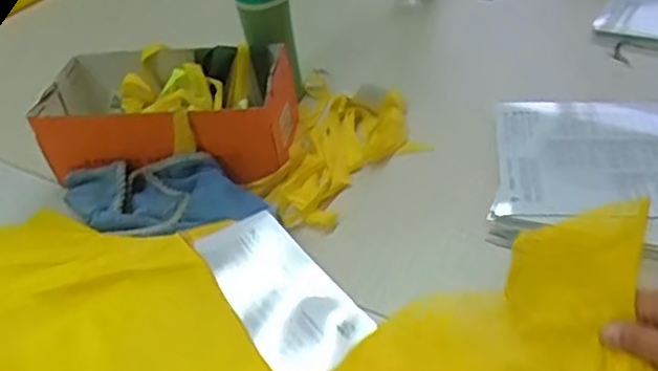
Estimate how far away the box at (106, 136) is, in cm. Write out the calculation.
Edges: (27, 121), (297, 110)
True size: about 35.2 cm
Size in pixels = sqrt((297 - 27)^2 + (121 - 110)^2) = 270 px
Focal length: about 650 px
Distance from the camera = focal length * true size / size in pixels = 650 * 35.2 / 270 = 84.7 cm
